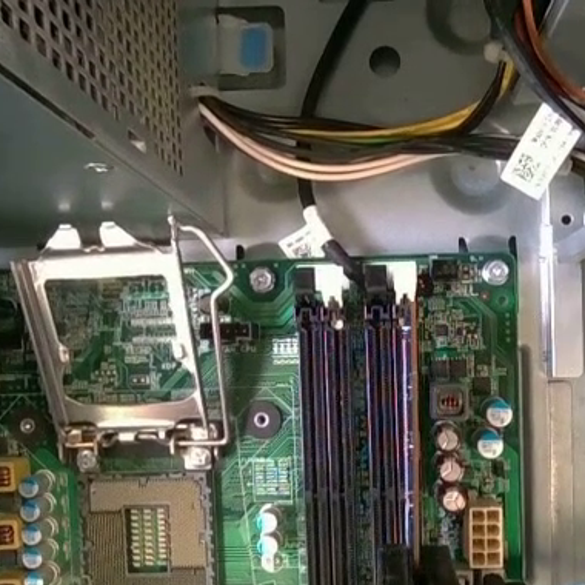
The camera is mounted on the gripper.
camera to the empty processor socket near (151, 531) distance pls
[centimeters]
19
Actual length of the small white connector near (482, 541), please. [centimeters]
2
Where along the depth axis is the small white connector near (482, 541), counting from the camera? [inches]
7
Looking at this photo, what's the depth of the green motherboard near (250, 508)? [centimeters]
19
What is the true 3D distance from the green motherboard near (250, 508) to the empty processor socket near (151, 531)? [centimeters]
3
